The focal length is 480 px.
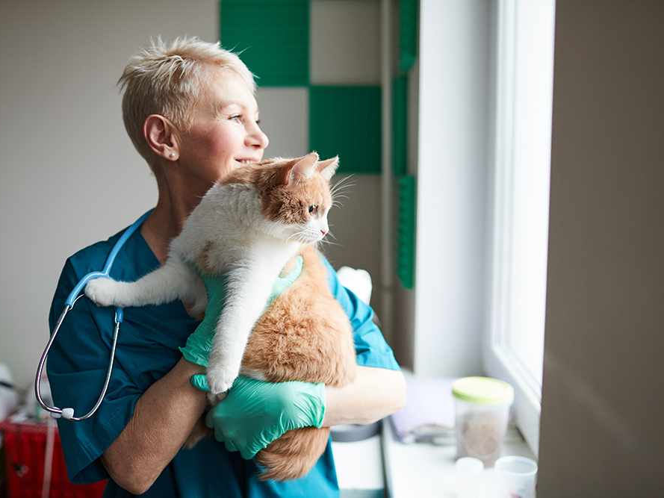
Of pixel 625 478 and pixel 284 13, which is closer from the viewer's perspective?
pixel 625 478

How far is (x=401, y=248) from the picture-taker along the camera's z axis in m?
2.22

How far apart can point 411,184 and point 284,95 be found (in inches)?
37.4

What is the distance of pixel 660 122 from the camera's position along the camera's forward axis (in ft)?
1.18

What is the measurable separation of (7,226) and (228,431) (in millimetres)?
2412

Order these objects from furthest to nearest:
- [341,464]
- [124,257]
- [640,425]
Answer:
1. [341,464]
2. [124,257]
3. [640,425]

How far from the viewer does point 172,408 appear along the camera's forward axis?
84 cm

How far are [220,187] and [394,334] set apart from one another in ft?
6.13

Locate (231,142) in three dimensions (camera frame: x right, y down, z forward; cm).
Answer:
(-21, -22, 98)

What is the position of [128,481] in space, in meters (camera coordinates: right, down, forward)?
(-0.37, 0.42, 0.87)

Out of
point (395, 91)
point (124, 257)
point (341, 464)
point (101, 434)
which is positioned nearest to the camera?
point (101, 434)

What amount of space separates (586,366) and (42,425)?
2542mm

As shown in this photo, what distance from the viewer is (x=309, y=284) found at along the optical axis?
3.17ft

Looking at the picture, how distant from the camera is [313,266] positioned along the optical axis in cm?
104

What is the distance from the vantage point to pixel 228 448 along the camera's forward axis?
88 centimetres

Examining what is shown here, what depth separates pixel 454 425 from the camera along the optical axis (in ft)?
5.30

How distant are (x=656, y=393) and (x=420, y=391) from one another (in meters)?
1.52

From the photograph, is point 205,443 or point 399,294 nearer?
point 205,443

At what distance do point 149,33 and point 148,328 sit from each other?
6.91 ft

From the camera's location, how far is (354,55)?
8.20ft

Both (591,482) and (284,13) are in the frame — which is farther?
(284,13)

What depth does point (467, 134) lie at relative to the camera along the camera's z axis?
1888 mm

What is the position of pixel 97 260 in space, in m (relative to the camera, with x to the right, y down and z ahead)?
(-0.48, 0.02, 0.99)
